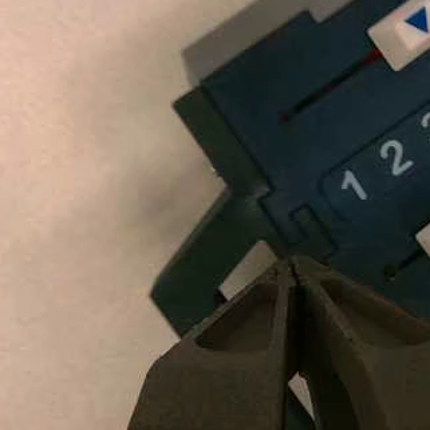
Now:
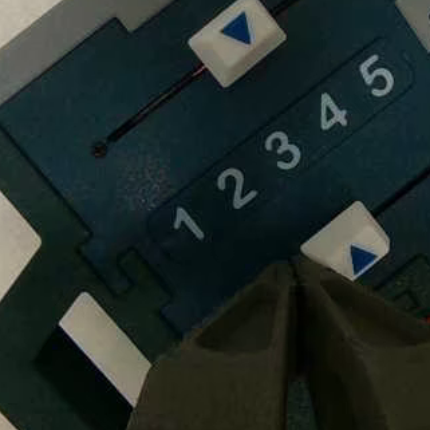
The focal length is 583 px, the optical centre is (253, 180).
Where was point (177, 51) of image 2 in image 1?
[356, 39]
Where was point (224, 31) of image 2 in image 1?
[408, 20]
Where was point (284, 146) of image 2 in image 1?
out of view
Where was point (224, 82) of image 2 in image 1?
[395, 66]
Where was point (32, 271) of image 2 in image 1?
[221, 218]
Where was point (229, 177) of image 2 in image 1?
[391, 148]
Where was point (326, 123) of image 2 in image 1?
out of view
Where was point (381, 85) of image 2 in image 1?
out of view
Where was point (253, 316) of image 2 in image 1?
on the gripper
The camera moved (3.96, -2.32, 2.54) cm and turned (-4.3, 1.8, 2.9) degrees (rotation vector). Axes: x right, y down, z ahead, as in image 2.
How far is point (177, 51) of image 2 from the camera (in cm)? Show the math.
In image 1: (356, 39)
Lens distortion: small
With the camera's turn undone = (356, 39) rotated by (4.3, -1.8, -2.9) degrees = (331, -12)
Parallax in x = 331 - 177 = 154 px
Pixels from centre = 331 - 253 = 78 px
Depth = (focal length * move right - pixels from centre * move ahead) / parallax = (583 * 3.96 - 78 * 2.54) / 154 = (2308.68 - 198.12) / 154 = 2110.56 / 154 = 13.7 cm
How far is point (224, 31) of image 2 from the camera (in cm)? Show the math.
In image 1: (408, 20)
Lens distortion: small
With the camera's turn undone = (408, 20) rotated by (4.3, -1.8, -2.9) degrees = (383, -34)
Parallax in x = 383 - 224 = 159 px
Pixels from centre = 383 - 253 = 130 px
Depth = (focal length * move right - pixels from centre * move ahead) / parallax = (583 * 3.96 - 130 * 2.54) / 159 = (2308.68 - 330.2) / 159 = 1978.48 / 159 = 12.4 cm
